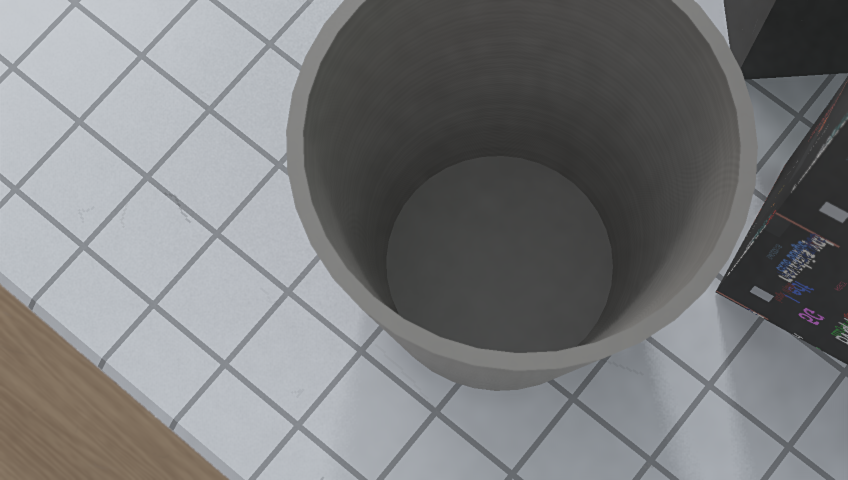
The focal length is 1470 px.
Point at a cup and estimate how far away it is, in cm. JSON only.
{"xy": [521, 174], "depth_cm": 34.4}
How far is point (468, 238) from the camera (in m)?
0.339
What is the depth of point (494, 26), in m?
0.295
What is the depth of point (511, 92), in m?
0.318
